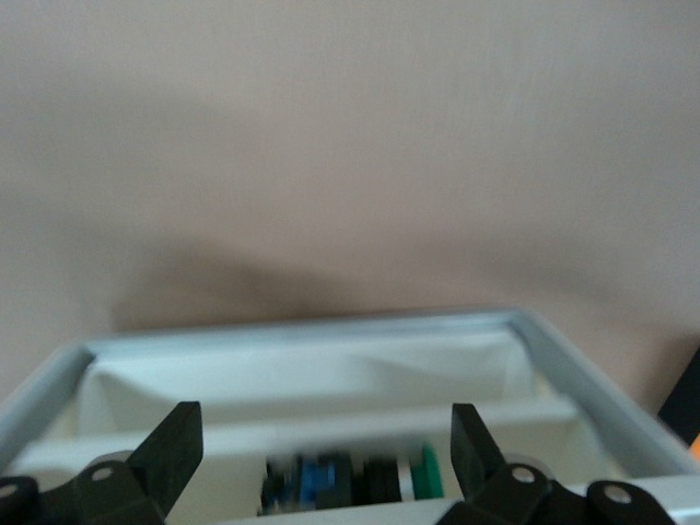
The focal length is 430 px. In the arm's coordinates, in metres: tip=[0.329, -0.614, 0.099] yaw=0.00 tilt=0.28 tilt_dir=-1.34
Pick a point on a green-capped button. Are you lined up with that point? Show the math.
Green-capped button: pixel (383, 482)
Going straight down, the gripper lands at: (324, 305)
Offset right in the picture: about 0.023 m
Offset up in the picture: about -0.033 m
Picture right, in the arm's axes = (cos(yaw), sin(yaw)) = (cos(0.00), sin(0.00)) = (1.000, 0.000)
Picture up, in the arm's axes = (-sin(yaw), cos(yaw)) = (0.000, 1.000)
Move = offset right * picture right + offset up * picture up = 0.023 * (1.000, 0.000) + (-0.033) * (0.000, 1.000) = (0.023, -0.033) m
Target = tip + move = (0.329, -0.614) + (0.023, -0.033) = (0.352, -0.647) m
Distance to move = sqrt(0.023^2 + (-0.033)^2) = 0.040 m
Lined up (within 0.02 m)? 0.040 >= 0.02, so no
